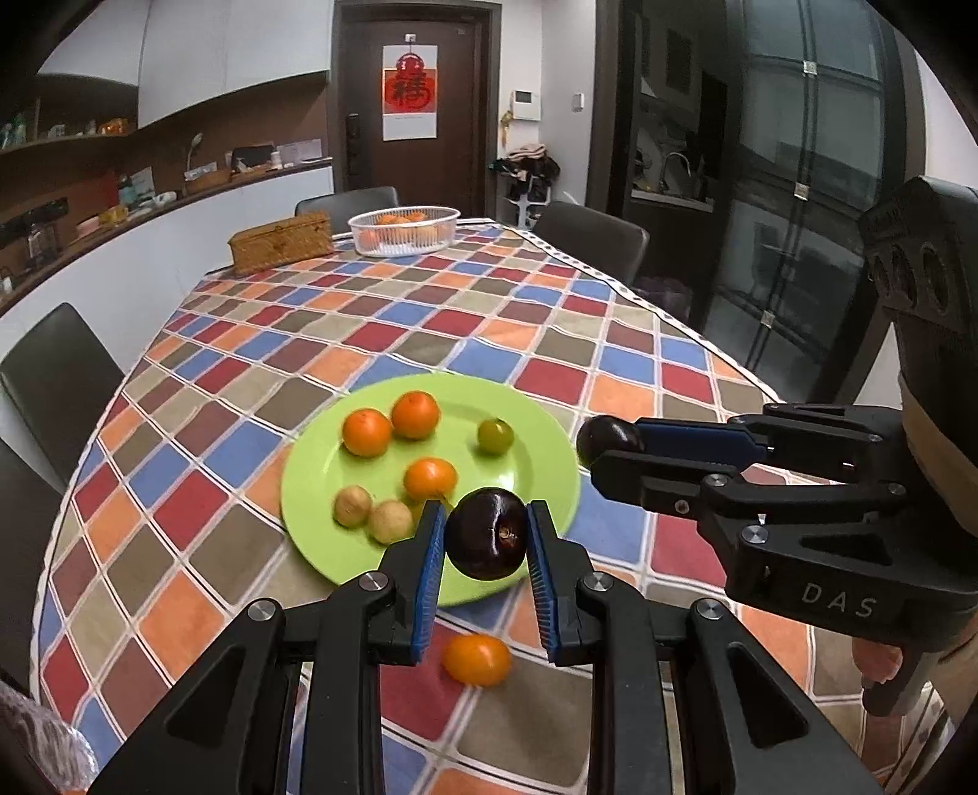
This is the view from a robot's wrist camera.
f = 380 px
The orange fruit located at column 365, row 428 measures 3.9 centimetres across.
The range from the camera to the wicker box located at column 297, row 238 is 72.7 centimetres.
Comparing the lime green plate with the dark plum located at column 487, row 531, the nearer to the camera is the dark plum.
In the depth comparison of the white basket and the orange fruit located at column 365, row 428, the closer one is the orange fruit.
